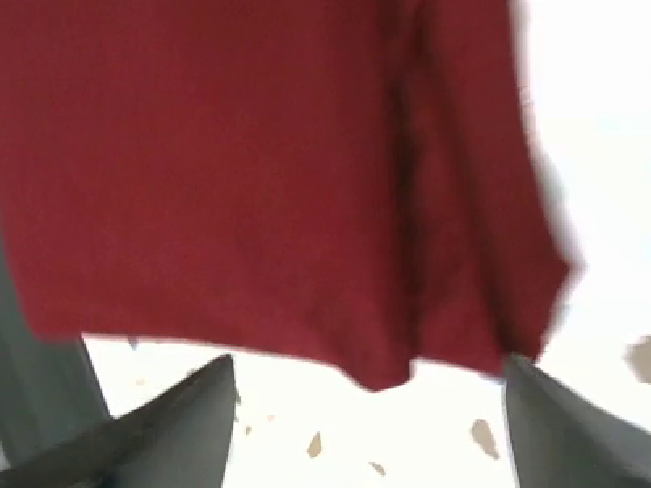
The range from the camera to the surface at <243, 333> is 0.245 m.
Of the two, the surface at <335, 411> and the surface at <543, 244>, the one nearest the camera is the surface at <543, 244>.
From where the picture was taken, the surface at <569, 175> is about 0.193 m away.
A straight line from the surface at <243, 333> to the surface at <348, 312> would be 0.047 m long.
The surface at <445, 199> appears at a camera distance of 0.211 m.
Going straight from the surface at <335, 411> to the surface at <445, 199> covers 0.109 m.
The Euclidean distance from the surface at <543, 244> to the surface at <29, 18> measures 0.203 m.
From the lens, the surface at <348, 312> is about 0.221 m away.
